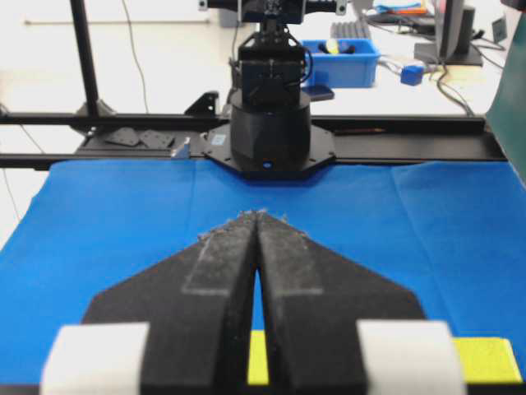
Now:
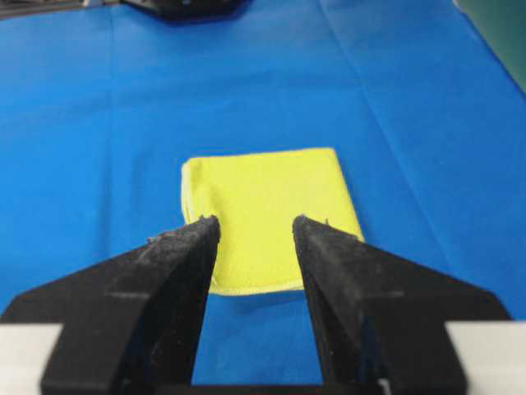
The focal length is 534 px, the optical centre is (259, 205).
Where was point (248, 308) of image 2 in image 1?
out of view
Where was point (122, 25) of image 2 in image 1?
[204, 178]
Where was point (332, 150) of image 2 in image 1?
hidden
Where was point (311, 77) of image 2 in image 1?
[382, 256]
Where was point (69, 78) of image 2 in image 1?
[147, 224]
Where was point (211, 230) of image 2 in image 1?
on the gripper
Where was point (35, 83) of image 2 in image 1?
[115, 225]
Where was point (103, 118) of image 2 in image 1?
hidden
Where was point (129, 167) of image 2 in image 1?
hidden
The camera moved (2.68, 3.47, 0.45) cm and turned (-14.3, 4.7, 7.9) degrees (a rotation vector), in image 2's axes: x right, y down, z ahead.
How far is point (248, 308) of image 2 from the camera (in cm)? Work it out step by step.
In image 1: out of view, so can't triangulate
Depth ≈ 41.4 cm
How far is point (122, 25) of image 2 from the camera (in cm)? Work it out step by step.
In image 1: (204, 178)
Lens distortion: small
With the camera's turn undone = (204, 178) rotated by (14.3, -4.7, -7.9) degrees = (143, 51)
Parallax in y = 51 - 25 = 26 px
Pixels from centre = 51 - 205 = -154 px
Depth = (focal length · move down - pixels from centre · move ahead) / parallax = (534 · 3.47 - (-154) · 0.45) / 26 = (1852.98 - (-69.3)) / 26 = 1922.28 / 26 = 73.9 cm
